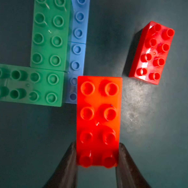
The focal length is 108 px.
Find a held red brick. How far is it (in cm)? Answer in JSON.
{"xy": [98, 115], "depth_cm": 7.6}
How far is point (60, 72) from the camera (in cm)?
9.8
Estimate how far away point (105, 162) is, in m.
0.073
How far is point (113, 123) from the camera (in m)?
0.077
